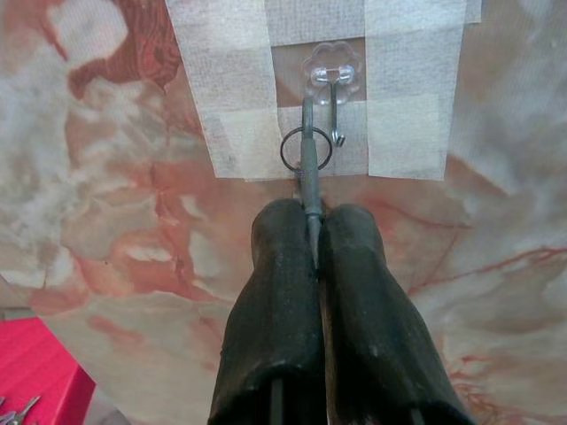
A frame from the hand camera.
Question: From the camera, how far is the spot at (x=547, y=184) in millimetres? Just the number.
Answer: 159

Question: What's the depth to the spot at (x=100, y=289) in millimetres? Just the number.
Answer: 221

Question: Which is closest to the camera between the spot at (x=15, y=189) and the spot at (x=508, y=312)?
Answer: spot at (x=15, y=189)

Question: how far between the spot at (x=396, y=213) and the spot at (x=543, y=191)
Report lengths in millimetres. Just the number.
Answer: 66

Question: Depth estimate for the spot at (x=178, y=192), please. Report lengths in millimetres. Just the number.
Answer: 173

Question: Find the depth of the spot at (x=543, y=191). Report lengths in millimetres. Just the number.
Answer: 162

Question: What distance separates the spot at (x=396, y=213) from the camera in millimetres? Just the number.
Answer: 173

